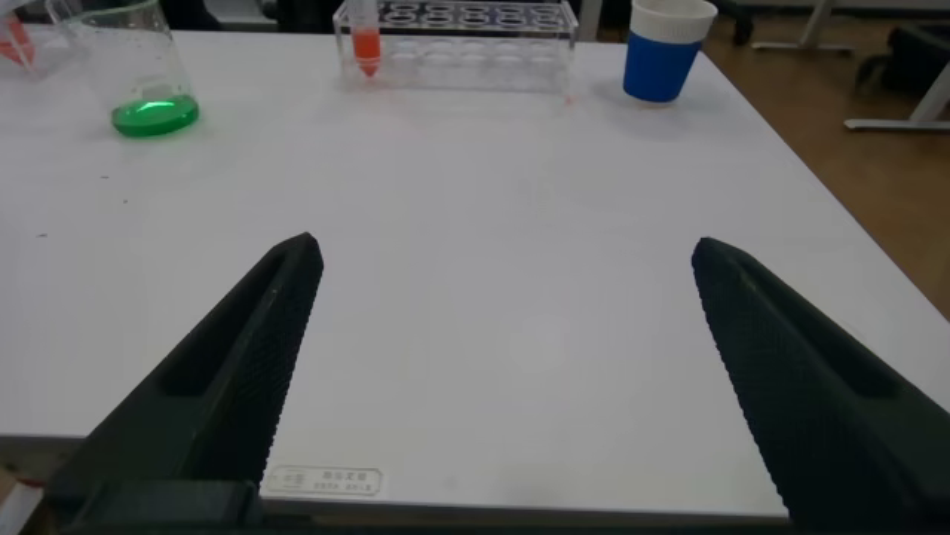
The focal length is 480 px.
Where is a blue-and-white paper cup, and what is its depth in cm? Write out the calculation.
Position in the image: (671, 23)
Edge pixels: (629, 45), (695, 53)
Size in the image = sqrt((695 - 629)^2 + (53 - 45)^2) = 66 px
Real size: about 6.2 cm
Distance = focal length * real size / size in the image = 480 * 6.2 / 66 = 45.1 cm
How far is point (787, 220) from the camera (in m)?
0.366
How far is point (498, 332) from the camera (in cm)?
28.3
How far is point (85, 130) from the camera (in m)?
0.440
